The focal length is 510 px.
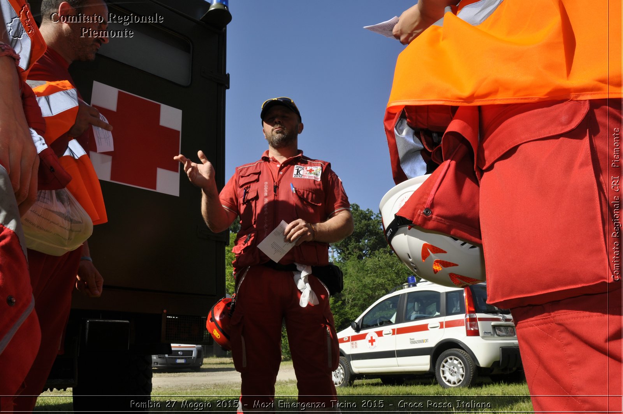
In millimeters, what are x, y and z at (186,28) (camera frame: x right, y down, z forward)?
(-815, -1167, 3311)

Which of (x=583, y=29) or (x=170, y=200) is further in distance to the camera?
(x=170, y=200)

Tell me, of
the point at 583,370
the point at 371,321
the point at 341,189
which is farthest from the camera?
the point at 371,321

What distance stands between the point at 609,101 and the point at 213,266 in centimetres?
255

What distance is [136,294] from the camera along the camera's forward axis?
2.80m

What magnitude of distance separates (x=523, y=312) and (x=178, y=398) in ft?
19.2

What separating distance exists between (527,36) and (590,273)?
0.53m

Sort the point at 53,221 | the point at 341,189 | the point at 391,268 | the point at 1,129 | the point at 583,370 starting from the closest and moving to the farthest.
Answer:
the point at 583,370 → the point at 1,129 → the point at 53,221 → the point at 341,189 → the point at 391,268

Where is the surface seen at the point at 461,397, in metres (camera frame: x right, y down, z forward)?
(1.66, 2.11, 5.61)

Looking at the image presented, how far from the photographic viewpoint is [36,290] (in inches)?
73.8

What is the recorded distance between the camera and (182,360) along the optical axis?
45.2ft

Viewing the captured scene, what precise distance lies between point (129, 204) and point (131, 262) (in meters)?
0.32

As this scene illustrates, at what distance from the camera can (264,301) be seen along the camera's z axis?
2.56 meters

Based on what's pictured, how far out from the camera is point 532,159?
1.05m

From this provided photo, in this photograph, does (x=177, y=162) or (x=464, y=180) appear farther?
(x=177, y=162)

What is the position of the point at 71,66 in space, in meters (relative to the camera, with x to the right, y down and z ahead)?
(-1.28, -0.75, 2.70)

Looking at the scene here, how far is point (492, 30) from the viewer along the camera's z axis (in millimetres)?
1192

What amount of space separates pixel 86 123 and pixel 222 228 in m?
1.06

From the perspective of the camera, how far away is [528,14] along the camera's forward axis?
114 cm

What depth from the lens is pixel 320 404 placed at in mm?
2465

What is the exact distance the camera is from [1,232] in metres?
1.06

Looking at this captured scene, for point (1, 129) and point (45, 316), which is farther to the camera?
point (45, 316)

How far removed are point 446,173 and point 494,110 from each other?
0.59ft
